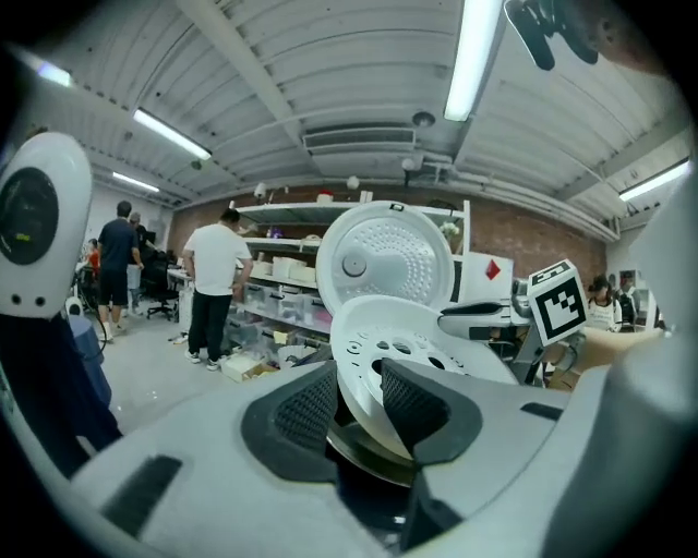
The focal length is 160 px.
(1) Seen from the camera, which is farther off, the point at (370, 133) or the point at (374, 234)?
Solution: point at (370, 133)
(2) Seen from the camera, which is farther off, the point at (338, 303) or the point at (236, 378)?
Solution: point at (236, 378)
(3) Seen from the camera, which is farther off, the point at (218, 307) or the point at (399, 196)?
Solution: point at (399, 196)
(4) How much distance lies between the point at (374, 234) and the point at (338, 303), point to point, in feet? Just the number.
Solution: 0.5
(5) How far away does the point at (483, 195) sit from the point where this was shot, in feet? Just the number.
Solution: 5.8
